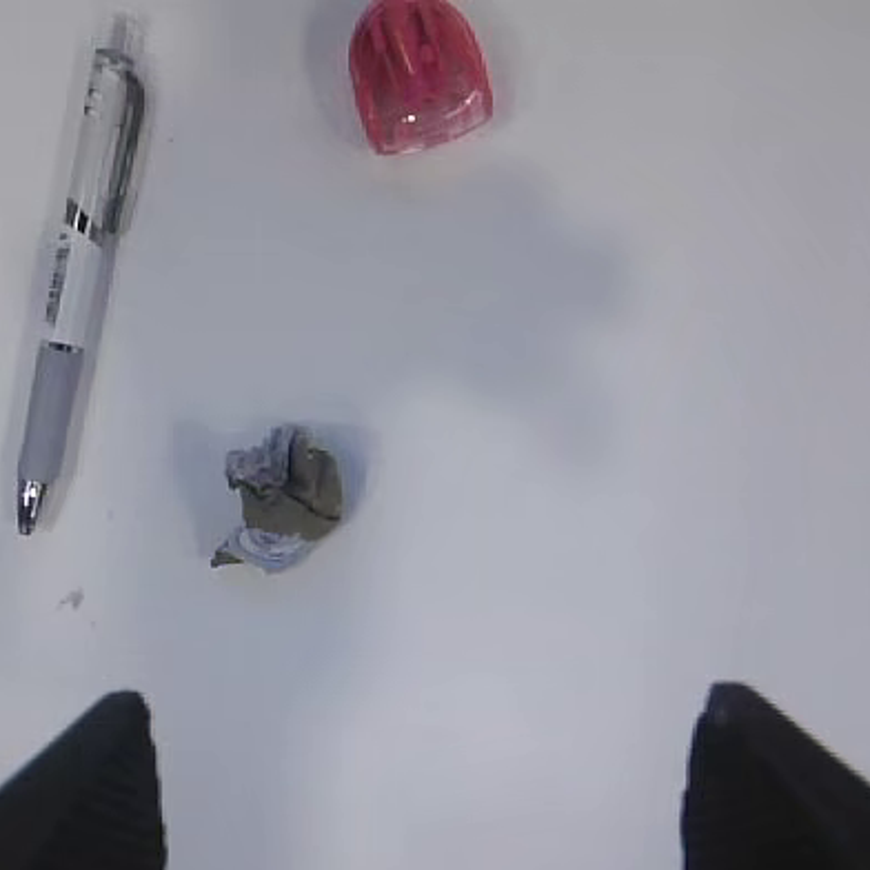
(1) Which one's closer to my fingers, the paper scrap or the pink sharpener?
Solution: The paper scrap
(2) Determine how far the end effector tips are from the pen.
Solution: 229 millimeters
